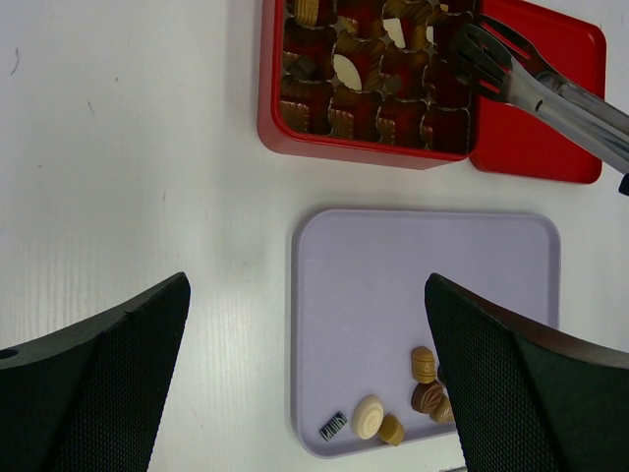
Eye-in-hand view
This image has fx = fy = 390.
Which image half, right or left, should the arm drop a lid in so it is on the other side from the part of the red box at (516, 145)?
left
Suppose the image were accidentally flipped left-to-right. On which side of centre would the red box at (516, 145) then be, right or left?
left
